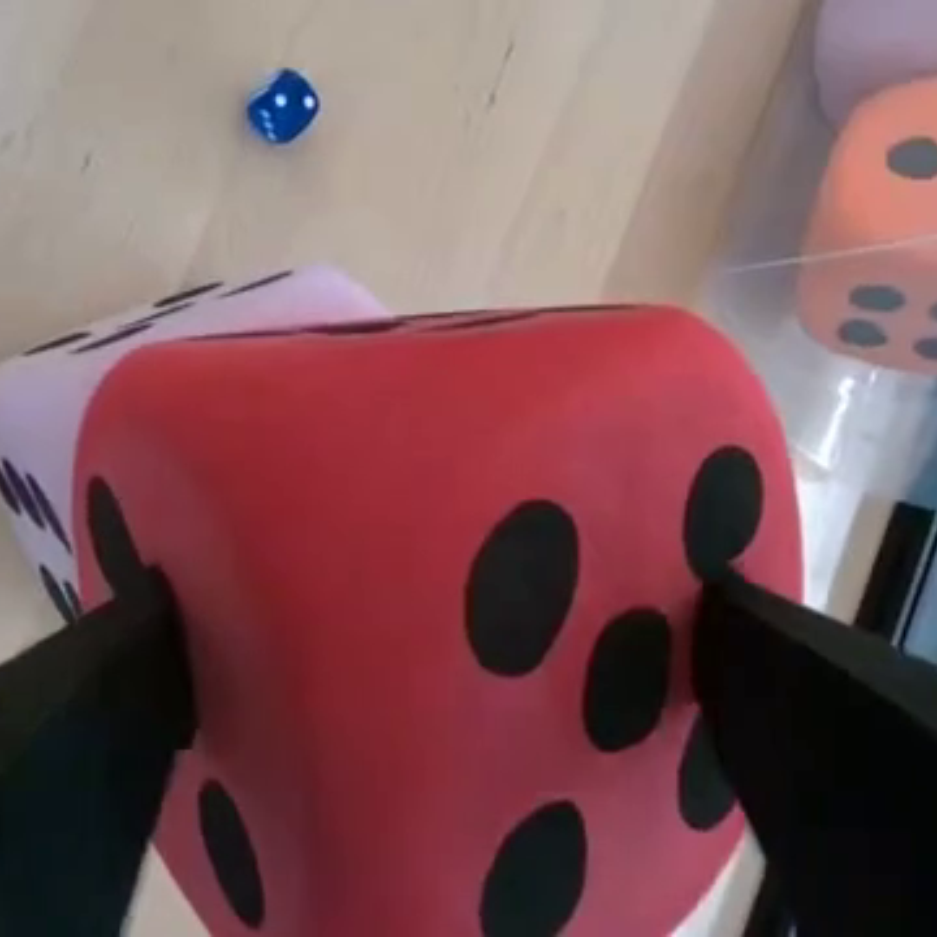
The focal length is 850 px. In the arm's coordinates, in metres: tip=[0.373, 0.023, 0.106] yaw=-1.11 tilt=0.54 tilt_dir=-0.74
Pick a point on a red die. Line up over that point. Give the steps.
Red die: pixel (438, 597)
Where the gripper would land: (448, 606)
Offset right in the picture ≈ -0.018 m
Offset up in the picture ≈ 0.011 m
Picture right, in the arm's axes = (cos(yaw), sin(yaw)) = (cos(-1.11), sin(-1.11)) = (0.445, -0.896)
Picture up, in the arm's axes = (-sin(yaw), cos(yaw)) = (0.896, 0.445)
Move = offset right * picture right + offset up * picture up = -0.018 * (0.445, -0.896) + 0.011 * (0.896, 0.445) = (0.002, 0.021) m
Target = tip + move = (0.373, 0.023) + (0.002, 0.021) = (0.375, 0.044) m
Length of the move = sqrt(0.002^2 + 0.021^2) = 0.021 m
Lined up before the move (within 0.02 m)? 0.021 >= 0.02, so no
